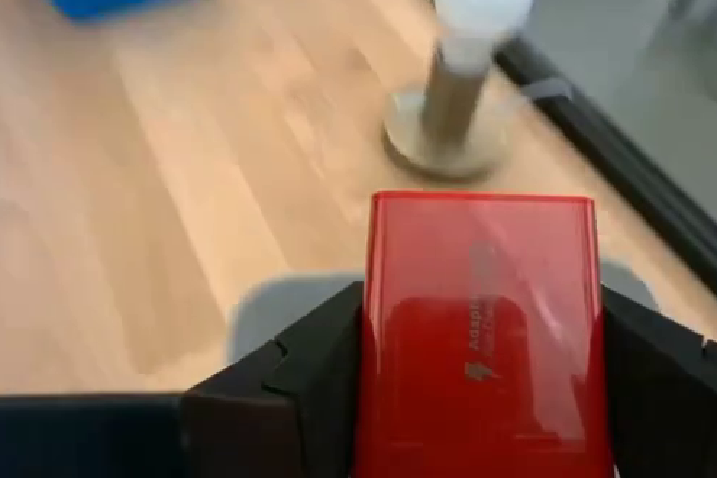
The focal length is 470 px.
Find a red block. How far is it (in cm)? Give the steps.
Location: (483, 335)
Edges: (362, 334), (603, 334)
Span in pixels = 603 − 362 = 241 px
Actual span ≈ 4.3 cm
Depth = focal length × actual span / span in pixels = 470 × 4.3 / 241 = 8.4 cm
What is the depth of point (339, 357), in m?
0.074
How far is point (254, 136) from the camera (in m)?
0.348
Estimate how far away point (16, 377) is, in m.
0.231
